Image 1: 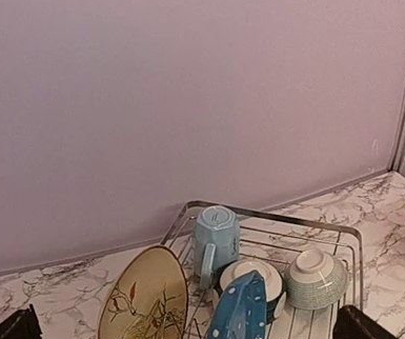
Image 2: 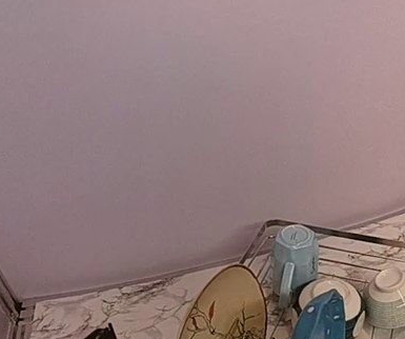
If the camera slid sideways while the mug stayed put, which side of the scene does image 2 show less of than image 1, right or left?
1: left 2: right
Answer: 2
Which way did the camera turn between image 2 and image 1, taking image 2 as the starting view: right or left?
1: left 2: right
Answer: 2
